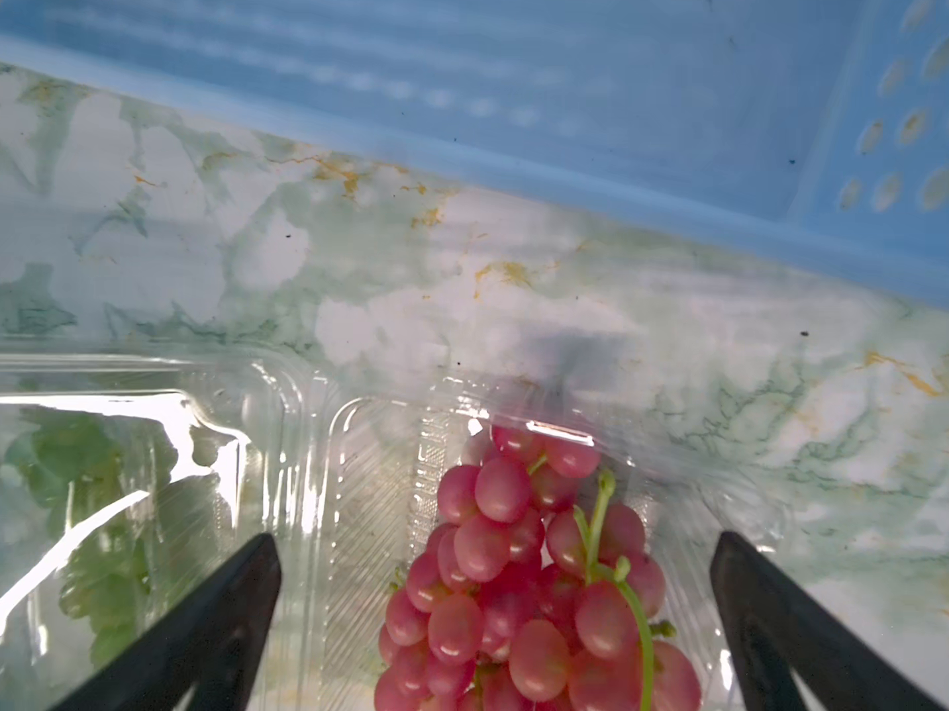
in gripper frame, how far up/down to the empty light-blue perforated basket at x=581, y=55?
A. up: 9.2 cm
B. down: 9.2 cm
A. up: 9.2 cm
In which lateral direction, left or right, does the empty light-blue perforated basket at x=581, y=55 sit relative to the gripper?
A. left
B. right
B. right
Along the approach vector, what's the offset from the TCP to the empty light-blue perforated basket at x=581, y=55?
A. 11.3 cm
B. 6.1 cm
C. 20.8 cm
A. 11.3 cm
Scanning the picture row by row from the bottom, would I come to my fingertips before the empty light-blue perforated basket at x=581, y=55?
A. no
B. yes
B. yes
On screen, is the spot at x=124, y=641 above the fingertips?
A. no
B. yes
A. no
